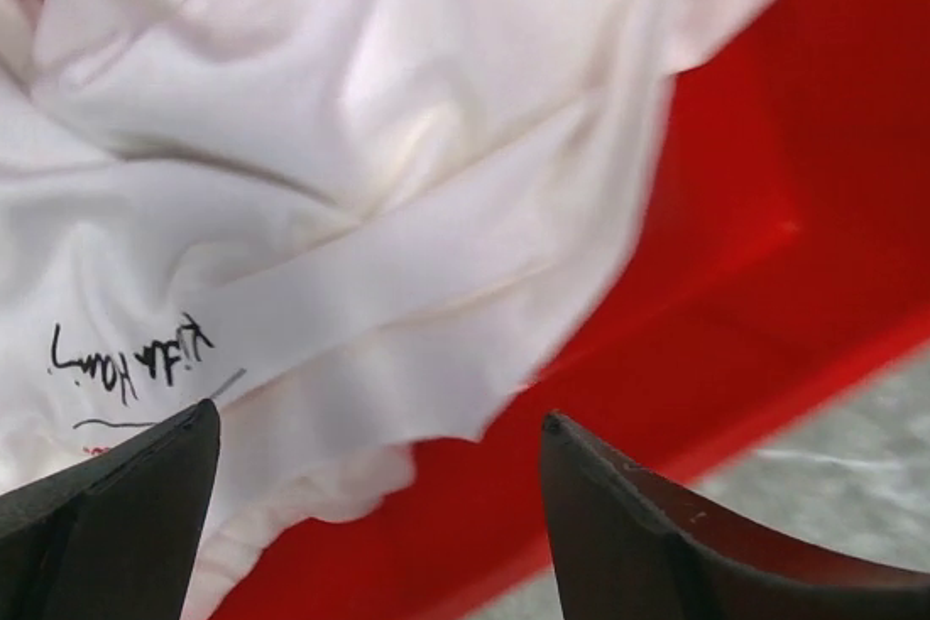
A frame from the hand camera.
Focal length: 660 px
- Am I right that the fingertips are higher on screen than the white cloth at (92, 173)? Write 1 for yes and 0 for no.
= 0
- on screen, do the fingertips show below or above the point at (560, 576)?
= above
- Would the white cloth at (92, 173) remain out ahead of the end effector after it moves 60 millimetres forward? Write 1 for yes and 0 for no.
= 1
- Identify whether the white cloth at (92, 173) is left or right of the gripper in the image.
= left
